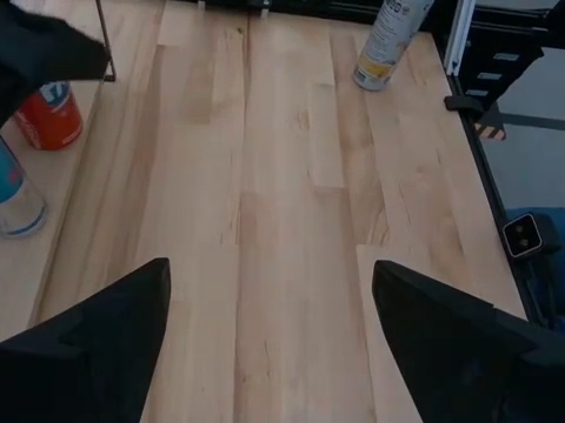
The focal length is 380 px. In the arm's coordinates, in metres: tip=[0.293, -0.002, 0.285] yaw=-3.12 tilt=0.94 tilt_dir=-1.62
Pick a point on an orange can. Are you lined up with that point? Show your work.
Orange can: at (47, 116)
Spot straight below the gripper: (228, 409)
Gap right in the image ≈ -0.195 m
Gap up in the image ≈ 0.248 m
Image right, in the arm's axes = (cos(yaw), sin(yaw)) = (cos(-3.12), sin(-3.12)) = (-1.000, -0.022)
Image up, in the arm's axes = (-sin(yaw), cos(yaw)) = (0.022, -1.000)
Move = gap right * image right + gap up * image up = -0.195 * (-1.000, -0.022) + 0.248 * (0.022, -1.000) = (0.200, -0.244) m
Goal = tip + move = (0.293, -0.002) + (0.200, -0.244) = (0.493, -0.246) m
Distance to move = sqrt(0.200^2 + (-0.244)^2) = 0.315 m
Lined up (within 0.02 m)? 0.315 >= 0.02, so no
